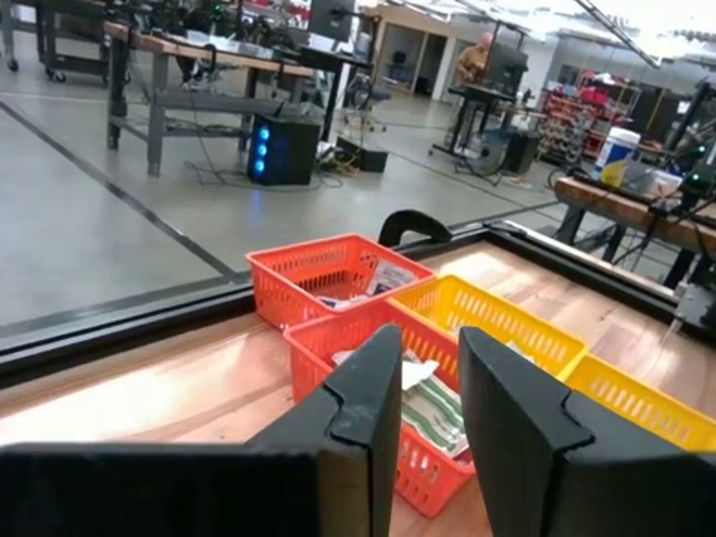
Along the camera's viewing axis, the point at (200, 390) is 0.350 m out.
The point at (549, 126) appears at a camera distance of 3.827 m.
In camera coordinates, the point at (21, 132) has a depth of 3.030 m.
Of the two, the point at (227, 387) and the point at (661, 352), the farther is the point at (661, 352).
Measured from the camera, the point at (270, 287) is 0.419 m away.
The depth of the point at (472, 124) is 3.927 m.
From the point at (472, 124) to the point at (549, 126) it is 0.625 m.
